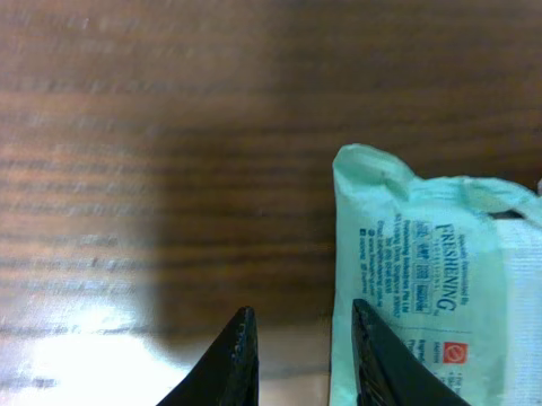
<question>Which has the larger depth value, point (x=497, y=169) or the green packet @ (x=445, y=283)? Answer in a sentence.</question>
<answer>Point (x=497, y=169) is further.</answer>
<question>For this image, determine the depth of point (x=325, y=325). (Unit: centimetres) Answer in a sentence.</question>
<answer>I'd say 11.3 cm.</answer>
<question>From the camera, how far is point (x=405, y=273)? (Unit: centimetres) Tell me briefly.</question>
<answer>8.7 cm.</answer>
<question>Tell me how far into the scene point (x=435, y=279) sits, measured from the camera. (Unit: centimetres) Tell me briefly.</question>
<answer>Somewhere near 8.5 cm.</answer>
<question>At what distance from the camera does point (x=255, y=74) appear? (Unit: centimetres) Answer in a sentence.</question>
<answer>The depth is 10.5 cm.</answer>
<question>Has point (x=120, y=184) got more than 5 cm of space between it and the camera?</question>
<answer>Yep.</answer>
